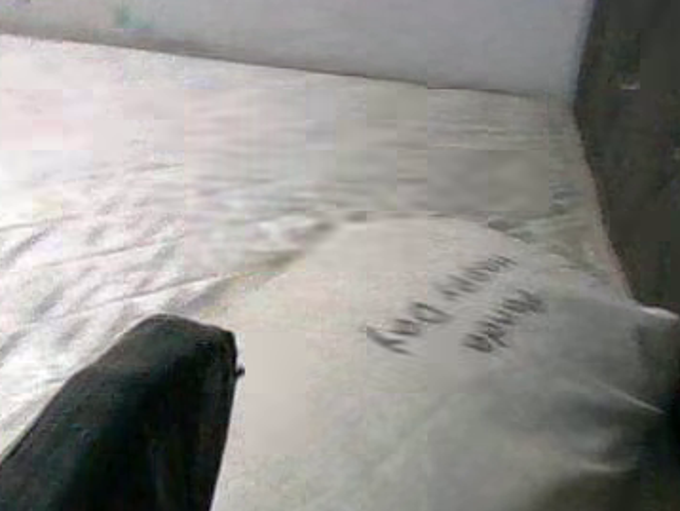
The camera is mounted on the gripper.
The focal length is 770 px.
Looking at the pillow at <428, 416> and point <593, 52>, the camera sits closer to the pillow at <428, 416>.
The range from the camera to point <342, 498> is 14 inches.
The distance between the lens and point <633, 40> is 36 inches.
From the camera, point <496, 192> is more distant than point <175, 458> by 36 inches.
Between point <283, 508> and point <354, 352>, the one that lies farther from the camera is point <354, 352>.
The straight-line distance between the pillow at <428, 416> and point <342, 498> is 3 inches.
In the real scene, point <593, 52> and point <283, 508> are separated by 40 inches, point to point.
